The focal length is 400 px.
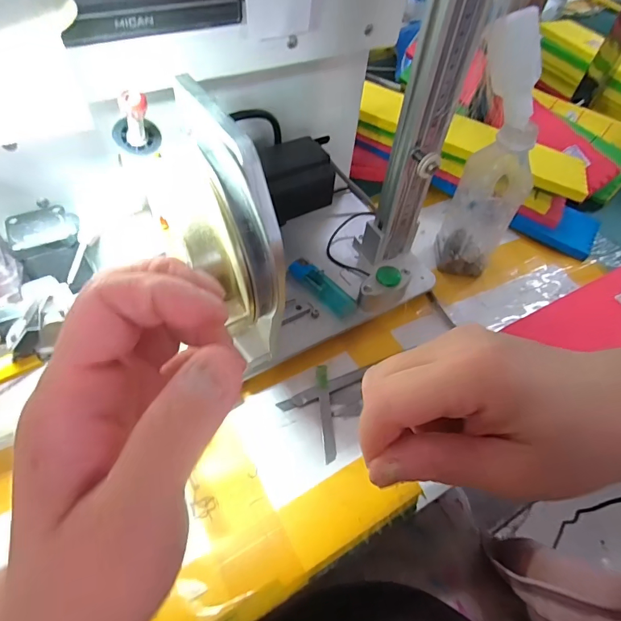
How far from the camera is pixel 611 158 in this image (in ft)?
1.747

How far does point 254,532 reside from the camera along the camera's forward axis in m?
0.284

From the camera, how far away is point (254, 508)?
29.2 centimetres

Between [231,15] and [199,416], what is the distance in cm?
27.1

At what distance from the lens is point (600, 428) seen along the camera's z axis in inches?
6.04

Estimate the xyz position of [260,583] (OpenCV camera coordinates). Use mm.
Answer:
(-33, 182, 268)

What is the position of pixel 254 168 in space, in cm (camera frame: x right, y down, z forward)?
(-3.0, -7.5, 21.4)

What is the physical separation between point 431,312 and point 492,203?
0.389 ft

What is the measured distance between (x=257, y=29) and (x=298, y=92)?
0.321 feet

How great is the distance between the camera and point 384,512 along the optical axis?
29.8cm

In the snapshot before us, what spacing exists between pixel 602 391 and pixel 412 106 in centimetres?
24.3

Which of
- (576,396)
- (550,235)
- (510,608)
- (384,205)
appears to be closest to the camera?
(576,396)

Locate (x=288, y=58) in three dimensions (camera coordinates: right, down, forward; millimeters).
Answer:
(-17, -194, 311)

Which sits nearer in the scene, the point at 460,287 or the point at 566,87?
the point at 460,287

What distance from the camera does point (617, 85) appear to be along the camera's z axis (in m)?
0.638

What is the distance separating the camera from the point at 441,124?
326 millimetres

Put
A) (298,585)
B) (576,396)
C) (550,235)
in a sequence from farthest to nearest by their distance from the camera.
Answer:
(550,235), (298,585), (576,396)

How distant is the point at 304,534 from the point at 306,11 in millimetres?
371

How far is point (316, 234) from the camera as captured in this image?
0.440 m

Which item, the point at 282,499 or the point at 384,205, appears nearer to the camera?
the point at 282,499

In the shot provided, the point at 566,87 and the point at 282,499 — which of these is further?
the point at 566,87

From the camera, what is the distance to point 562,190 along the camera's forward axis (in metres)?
0.484

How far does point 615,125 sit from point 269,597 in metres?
0.720
